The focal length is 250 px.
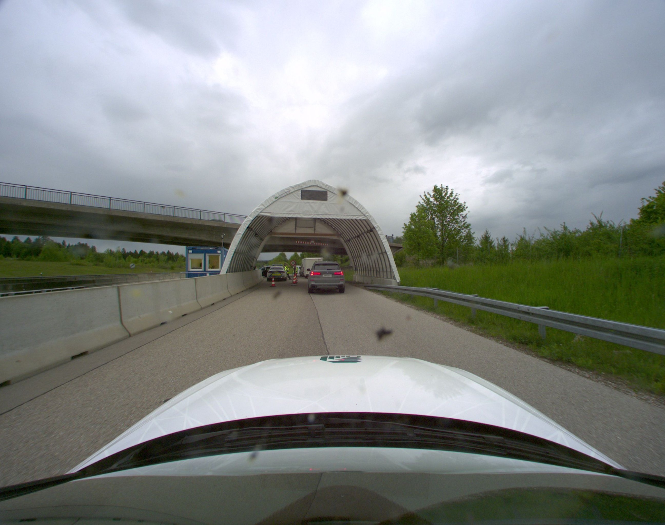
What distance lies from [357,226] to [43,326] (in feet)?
55.5

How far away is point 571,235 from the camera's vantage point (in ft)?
43.8

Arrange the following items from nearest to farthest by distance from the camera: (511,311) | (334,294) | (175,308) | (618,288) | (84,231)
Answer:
1. (511,311)
2. (618,288)
3. (175,308)
4. (334,294)
5. (84,231)

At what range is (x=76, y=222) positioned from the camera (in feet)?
76.3

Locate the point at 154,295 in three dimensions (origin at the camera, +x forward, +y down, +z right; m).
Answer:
(6.67, 0.93, -4.90)

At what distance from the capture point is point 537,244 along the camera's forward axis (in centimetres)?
1472

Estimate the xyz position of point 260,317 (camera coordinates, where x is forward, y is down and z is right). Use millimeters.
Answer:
(7352, 1637, -2272)

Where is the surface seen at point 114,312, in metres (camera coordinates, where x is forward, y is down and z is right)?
(5.29, 1.07, -4.74)

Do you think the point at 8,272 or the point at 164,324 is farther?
the point at 8,272

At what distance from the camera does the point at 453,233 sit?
30365 millimetres

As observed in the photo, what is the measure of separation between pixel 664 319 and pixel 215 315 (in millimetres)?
9999

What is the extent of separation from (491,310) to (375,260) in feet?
44.6

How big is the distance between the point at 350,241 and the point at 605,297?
19.4m

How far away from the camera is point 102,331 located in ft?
16.4

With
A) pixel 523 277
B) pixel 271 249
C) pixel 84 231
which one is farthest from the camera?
pixel 271 249

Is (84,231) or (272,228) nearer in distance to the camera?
(272,228)

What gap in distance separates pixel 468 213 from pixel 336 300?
86.1 ft

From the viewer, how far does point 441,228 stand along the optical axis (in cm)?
3078

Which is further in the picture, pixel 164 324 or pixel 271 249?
pixel 271 249

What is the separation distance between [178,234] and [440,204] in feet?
99.0

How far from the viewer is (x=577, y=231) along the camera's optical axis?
14653 millimetres

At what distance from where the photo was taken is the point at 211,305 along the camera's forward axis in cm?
992

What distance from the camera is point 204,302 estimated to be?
946 cm
